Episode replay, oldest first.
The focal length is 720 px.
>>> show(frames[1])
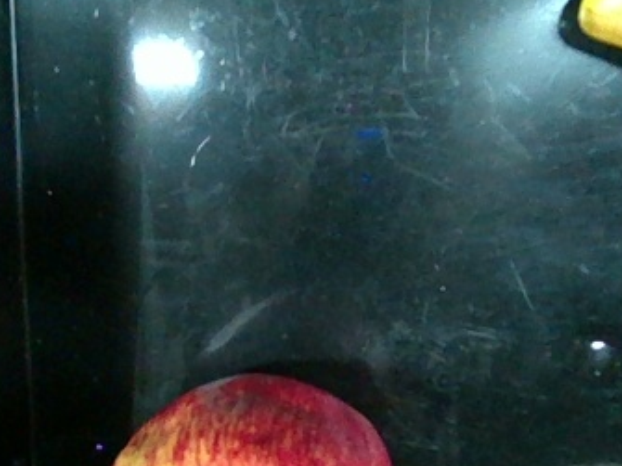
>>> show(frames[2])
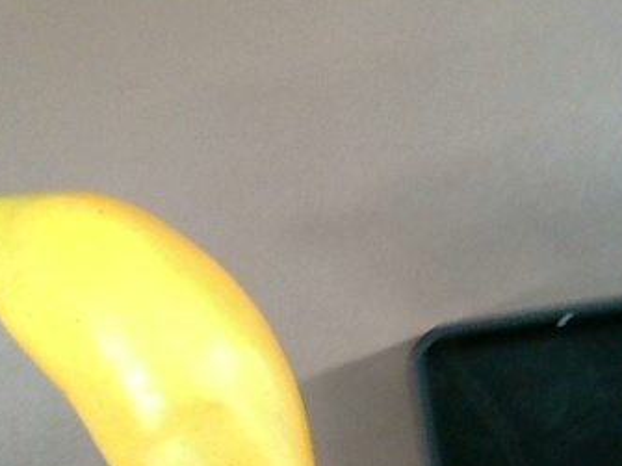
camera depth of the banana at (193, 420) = 12.4 cm
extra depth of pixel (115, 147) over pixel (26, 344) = 23.2 cm
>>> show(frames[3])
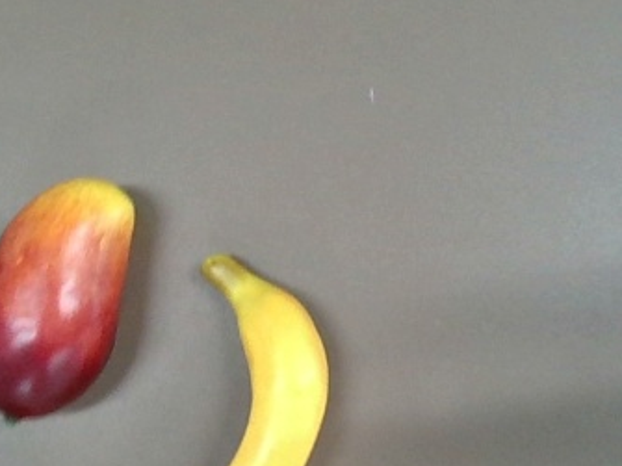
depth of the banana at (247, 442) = 33.4 cm
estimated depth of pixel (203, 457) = 36.5 cm
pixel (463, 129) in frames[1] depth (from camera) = 17.0 cm
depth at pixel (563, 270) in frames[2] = 35.1 cm
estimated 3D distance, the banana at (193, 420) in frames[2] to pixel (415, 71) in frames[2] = 27.1 cm
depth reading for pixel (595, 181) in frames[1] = 16.9 cm
